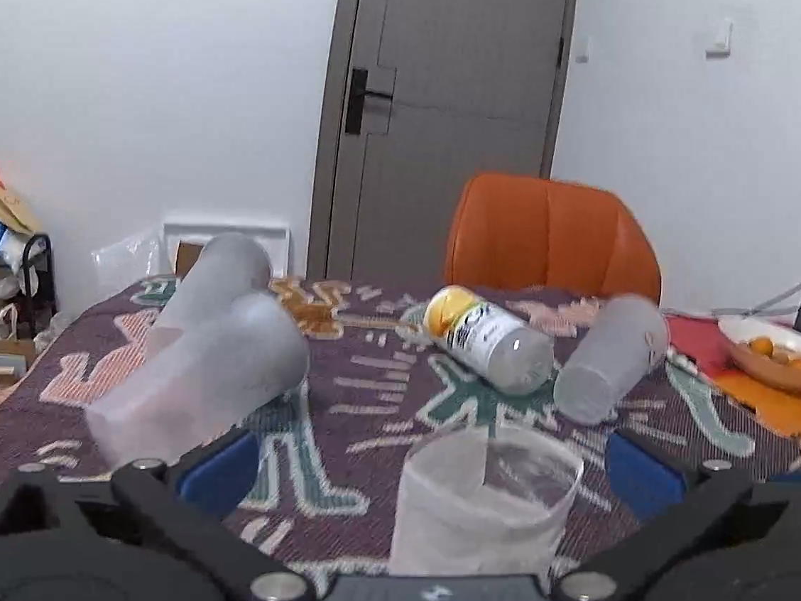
So how far away from us is the patterned blanket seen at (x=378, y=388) in this picture?
=> 442 mm.
Edge to edge, how wide is the labelled bottle seen at (x=513, y=356)?
=> 61 mm.
